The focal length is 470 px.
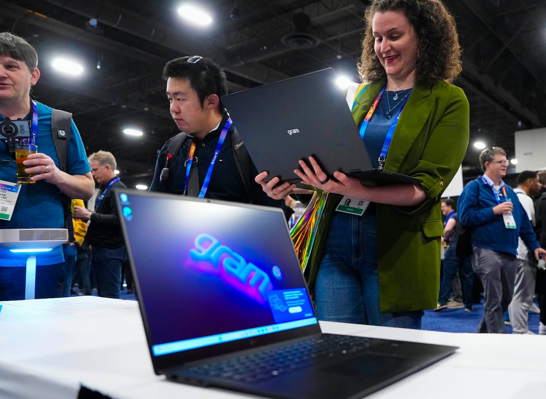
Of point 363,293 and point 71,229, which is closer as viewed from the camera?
point 363,293

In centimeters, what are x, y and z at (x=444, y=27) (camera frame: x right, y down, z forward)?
(47, -47, 128)

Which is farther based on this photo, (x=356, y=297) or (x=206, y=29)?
(x=206, y=29)

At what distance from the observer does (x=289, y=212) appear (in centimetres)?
487

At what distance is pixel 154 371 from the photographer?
53 centimetres

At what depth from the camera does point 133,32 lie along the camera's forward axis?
6740 mm

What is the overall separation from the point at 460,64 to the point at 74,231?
3850 mm

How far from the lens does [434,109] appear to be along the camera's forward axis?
118 cm

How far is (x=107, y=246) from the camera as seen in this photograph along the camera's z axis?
350cm

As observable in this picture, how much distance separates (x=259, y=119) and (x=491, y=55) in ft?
28.0

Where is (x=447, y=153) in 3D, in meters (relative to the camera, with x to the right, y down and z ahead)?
(0.43, -0.11, 1.14)

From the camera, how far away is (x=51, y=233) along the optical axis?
1.26 meters

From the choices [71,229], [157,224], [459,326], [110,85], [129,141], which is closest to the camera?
[157,224]

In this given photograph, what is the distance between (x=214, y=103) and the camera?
1833 millimetres

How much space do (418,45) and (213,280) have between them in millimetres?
941

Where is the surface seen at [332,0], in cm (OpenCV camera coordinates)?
(91, -303, 718)

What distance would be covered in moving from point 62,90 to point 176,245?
10988mm

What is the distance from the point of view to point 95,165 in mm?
3893

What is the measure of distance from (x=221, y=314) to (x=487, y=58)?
9.16 meters

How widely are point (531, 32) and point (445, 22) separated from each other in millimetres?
8258

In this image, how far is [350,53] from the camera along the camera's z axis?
8.58m

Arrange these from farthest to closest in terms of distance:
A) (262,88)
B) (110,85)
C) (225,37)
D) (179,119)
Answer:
1. (110,85)
2. (225,37)
3. (179,119)
4. (262,88)

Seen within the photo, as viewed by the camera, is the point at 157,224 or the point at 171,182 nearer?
the point at 157,224
